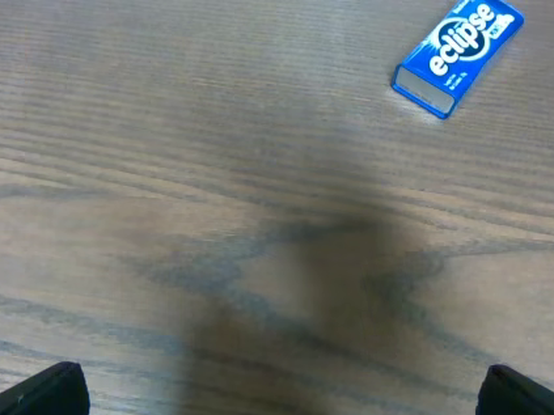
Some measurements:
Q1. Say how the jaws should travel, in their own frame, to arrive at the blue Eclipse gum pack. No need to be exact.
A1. 8 centimeters to the right / 5 centimeters up / 17 centimeters forward

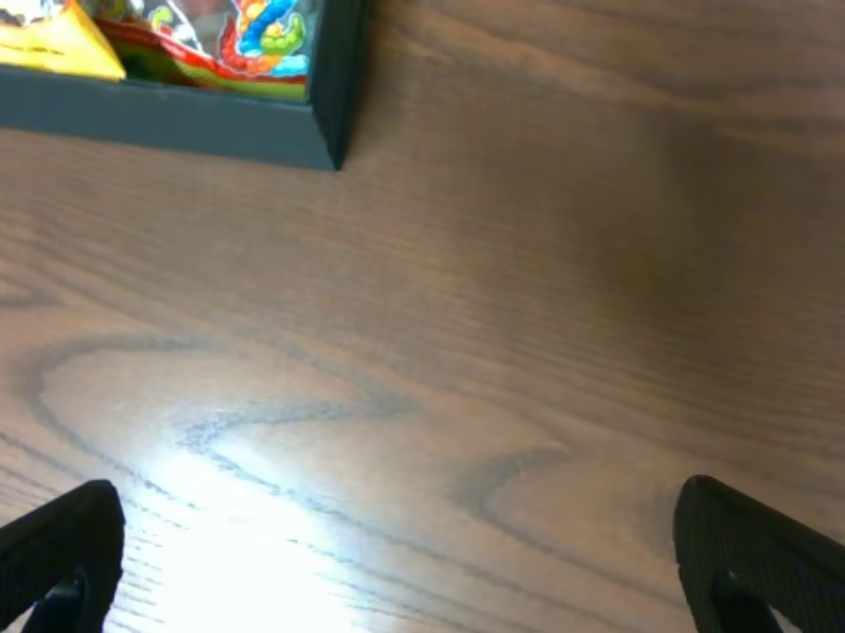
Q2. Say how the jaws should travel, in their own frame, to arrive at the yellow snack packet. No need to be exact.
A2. 14 centimeters to the left / 8 centimeters up / 18 centimeters forward

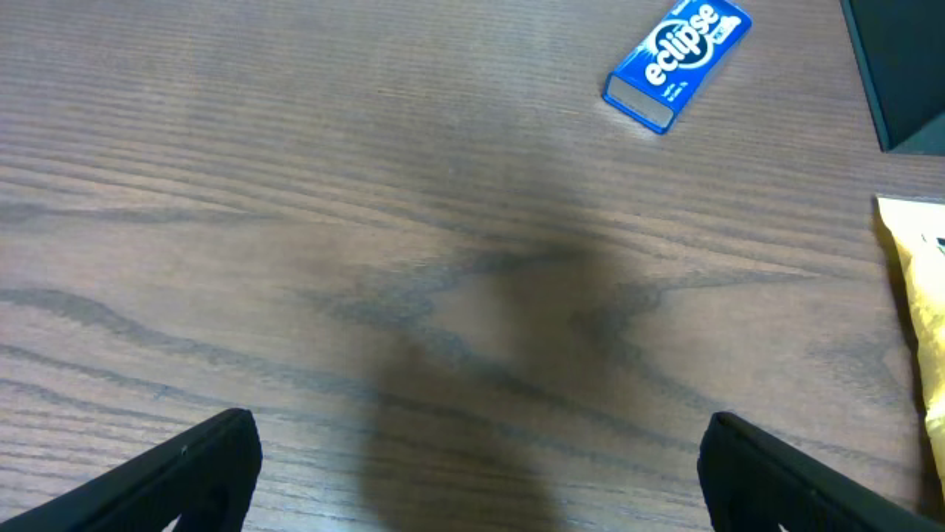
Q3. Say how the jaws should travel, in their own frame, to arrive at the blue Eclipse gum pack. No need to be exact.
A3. 8 centimeters to the right / 5 centimeters up / 17 centimeters forward

